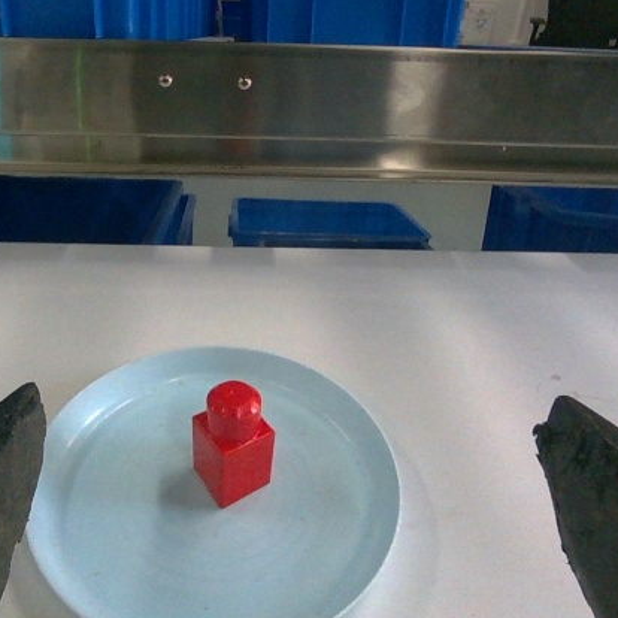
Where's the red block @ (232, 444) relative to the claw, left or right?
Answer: Left.
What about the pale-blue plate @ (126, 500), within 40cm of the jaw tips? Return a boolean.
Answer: True
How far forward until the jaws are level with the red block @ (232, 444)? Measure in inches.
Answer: About 5.0in.
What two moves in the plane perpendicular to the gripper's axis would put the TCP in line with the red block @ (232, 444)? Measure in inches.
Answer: 0.6in left / 5.5in down.
